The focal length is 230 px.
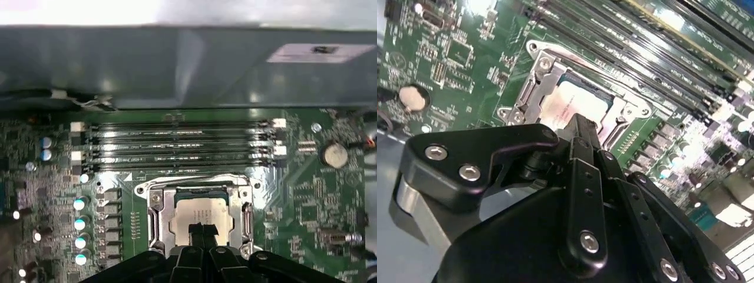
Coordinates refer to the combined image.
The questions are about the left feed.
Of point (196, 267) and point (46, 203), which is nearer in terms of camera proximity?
point (196, 267)

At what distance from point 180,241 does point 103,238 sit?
62mm

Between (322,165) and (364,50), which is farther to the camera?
(322,165)

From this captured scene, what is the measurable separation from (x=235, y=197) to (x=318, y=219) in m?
0.079

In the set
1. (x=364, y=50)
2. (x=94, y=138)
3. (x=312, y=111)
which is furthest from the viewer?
(x=312, y=111)

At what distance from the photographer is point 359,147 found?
0.644 ft

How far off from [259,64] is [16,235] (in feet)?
0.677

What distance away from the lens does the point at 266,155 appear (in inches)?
7.42

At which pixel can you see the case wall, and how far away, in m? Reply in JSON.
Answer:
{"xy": [177, 65], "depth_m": 0.095}

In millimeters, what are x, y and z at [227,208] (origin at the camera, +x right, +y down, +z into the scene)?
(31, 51, 185)

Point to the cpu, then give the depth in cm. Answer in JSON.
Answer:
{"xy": [200, 211], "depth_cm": 18.2}

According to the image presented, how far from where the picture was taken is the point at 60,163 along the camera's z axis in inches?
7.13

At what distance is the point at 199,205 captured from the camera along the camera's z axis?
0.597 ft

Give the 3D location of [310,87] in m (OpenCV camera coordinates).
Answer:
(0.070, -0.032, 0.132)

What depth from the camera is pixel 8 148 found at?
178 millimetres

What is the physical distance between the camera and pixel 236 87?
12.8 centimetres

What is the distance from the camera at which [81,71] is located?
0.104 m

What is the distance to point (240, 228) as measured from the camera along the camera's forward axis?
186mm

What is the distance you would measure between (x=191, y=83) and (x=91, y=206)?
12.8cm
